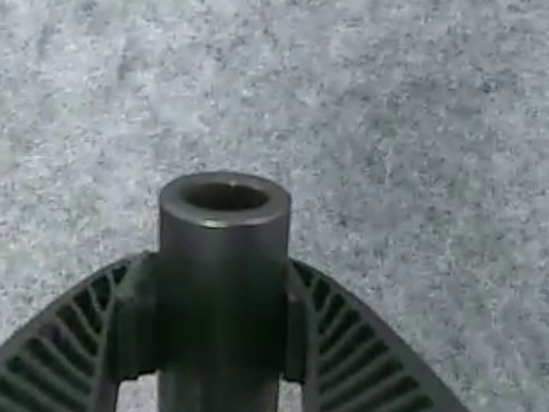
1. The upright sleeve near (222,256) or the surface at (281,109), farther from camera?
For the upright sleeve near (222,256) versus the surface at (281,109), the deeper object is the surface at (281,109).
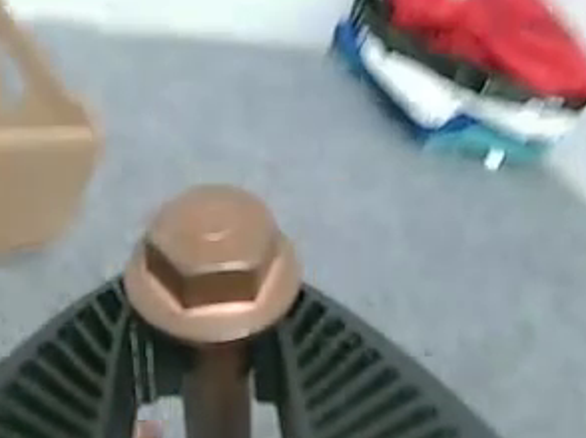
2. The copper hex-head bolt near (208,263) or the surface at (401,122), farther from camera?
For the copper hex-head bolt near (208,263) versus the surface at (401,122), the deeper object is the surface at (401,122).
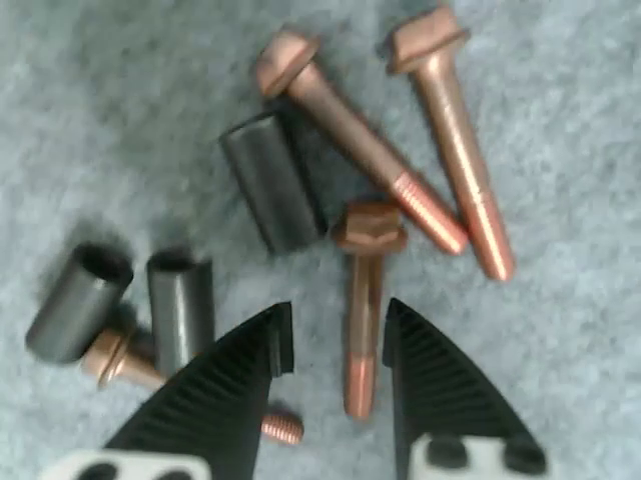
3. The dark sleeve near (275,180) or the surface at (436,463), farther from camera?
For the dark sleeve near (275,180) versus the surface at (436,463), the deeper object is the dark sleeve near (275,180).
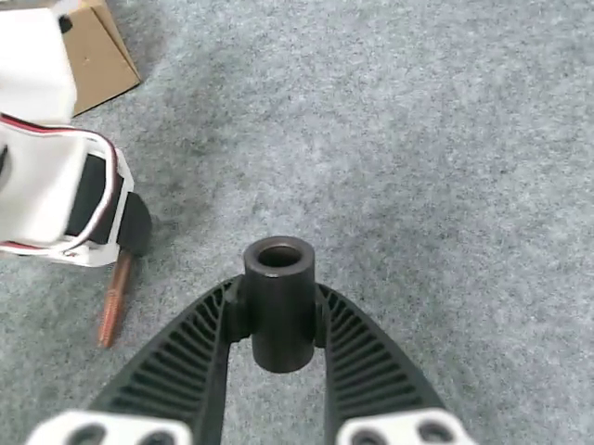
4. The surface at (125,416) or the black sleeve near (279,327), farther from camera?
For the surface at (125,416) versus the black sleeve near (279,327), the deeper object is the black sleeve near (279,327).
